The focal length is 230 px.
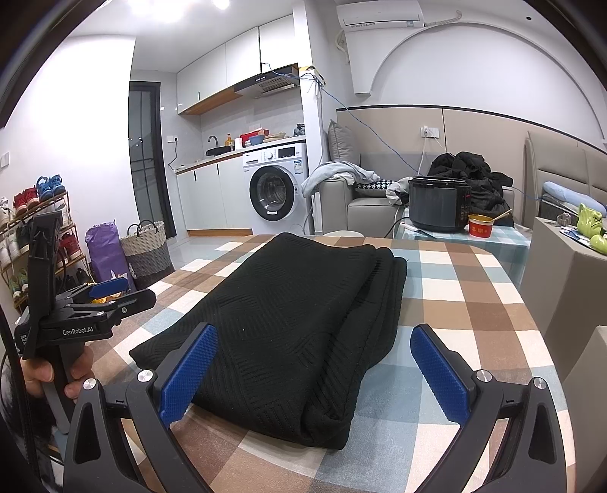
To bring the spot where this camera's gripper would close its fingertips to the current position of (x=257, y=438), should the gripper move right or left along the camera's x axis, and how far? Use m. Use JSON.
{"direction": "left", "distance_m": 0.043}

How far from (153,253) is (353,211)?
4.406 feet

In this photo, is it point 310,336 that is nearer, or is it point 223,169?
point 310,336

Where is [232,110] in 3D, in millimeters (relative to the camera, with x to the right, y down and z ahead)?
(-1010, -1897, 2379)

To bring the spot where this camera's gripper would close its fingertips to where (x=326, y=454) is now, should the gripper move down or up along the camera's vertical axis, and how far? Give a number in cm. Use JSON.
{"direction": "down", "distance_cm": 10.1}

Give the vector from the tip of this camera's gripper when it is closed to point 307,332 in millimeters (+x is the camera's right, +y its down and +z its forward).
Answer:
(-6, 38, 105)

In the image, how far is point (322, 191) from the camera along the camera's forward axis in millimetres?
1560

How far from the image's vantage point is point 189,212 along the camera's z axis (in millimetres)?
2565

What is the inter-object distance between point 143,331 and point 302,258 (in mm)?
300

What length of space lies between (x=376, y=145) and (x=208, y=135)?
218.5cm

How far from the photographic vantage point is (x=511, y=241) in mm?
669

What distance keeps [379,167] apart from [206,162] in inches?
70.77

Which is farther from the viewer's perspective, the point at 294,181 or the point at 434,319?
the point at 294,181

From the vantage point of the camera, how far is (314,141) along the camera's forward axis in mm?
1676

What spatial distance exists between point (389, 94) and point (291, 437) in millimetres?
2569

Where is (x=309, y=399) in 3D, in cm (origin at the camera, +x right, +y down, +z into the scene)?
(-0.2, 10.4, 15.2)

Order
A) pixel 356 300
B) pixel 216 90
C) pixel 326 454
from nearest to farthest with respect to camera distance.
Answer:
pixel 326 454 < pixel 356 300 < pixel 216 90

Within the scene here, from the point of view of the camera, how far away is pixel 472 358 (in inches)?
7.00

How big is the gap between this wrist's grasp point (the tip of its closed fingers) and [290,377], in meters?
0.075

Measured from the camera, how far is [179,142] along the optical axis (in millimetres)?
2315

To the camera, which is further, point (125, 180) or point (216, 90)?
point (216, 90)

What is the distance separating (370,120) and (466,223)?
1.686 meters

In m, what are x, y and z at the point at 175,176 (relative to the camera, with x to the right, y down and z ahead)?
(-1.700, -1.040, 2.393)

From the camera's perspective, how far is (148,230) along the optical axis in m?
1.163

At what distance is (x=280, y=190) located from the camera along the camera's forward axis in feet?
6.259

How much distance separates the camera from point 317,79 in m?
1.491

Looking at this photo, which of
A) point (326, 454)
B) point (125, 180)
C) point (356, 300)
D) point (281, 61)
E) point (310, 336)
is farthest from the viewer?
point (281, 61)
